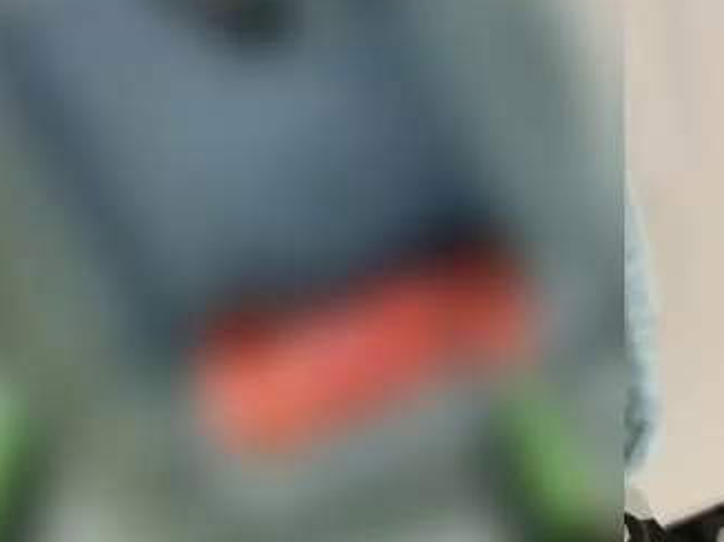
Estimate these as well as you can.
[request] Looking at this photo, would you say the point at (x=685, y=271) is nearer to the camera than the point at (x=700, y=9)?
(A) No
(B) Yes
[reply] A
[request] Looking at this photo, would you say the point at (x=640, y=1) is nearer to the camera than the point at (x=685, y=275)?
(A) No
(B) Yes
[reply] B
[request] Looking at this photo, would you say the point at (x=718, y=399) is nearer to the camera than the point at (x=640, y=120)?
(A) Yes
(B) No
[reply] B
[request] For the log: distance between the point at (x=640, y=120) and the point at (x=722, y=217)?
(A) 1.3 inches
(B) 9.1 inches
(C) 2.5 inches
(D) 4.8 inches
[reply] C
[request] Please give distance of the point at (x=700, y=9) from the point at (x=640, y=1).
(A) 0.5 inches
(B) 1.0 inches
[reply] B
